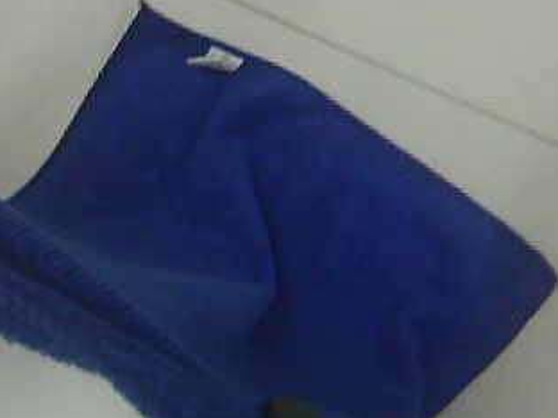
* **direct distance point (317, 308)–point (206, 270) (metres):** 0.071
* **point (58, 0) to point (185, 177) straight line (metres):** 0.177
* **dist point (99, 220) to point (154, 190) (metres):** 0.039
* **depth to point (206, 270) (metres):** 0.538
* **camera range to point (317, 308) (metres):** 0.528
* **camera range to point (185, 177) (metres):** 0.564
